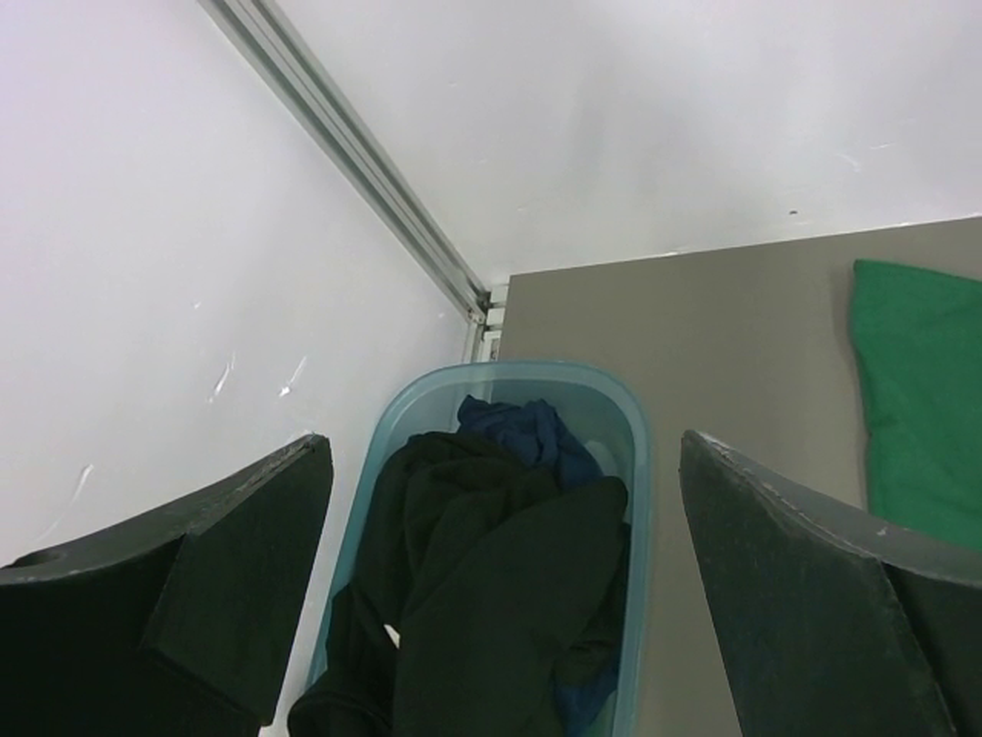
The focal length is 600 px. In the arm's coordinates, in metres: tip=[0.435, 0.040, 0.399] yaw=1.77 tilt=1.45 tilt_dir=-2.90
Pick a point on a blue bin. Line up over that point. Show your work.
Blue bin: pixel (602, 413)
Going straight down, the gripper lands at: (694, 651)
Offset right in the picture ≈ -0.039 m
Offset up in the picture ≈ 0.176 m
Picture right, in the arm's axes = (cos(yaw), sin(yaw)) = (cos(1.77), sin(1.77)) = (-0.198, 0.980)
Picture up, in the arm's axes = (-sin(yaw), cos(yaw)) = (-0.980, -0.198)
Move = offset right · picture right + offset up · picture up = -0.039 · (-0.198, 0.980) + 0.176 · (-0.980, -0.198) = (-0.165, -0.073) m
Target = tip + move = (0.435, 0.040) + (-0.165, -0.073) = (0.270, -0.033) m
Distance to move = √((-0.165)² + (-0.073)²) = 0.180 m
Lined up already (within 0.02 m)? 0.180 ≥ 0.02, so no
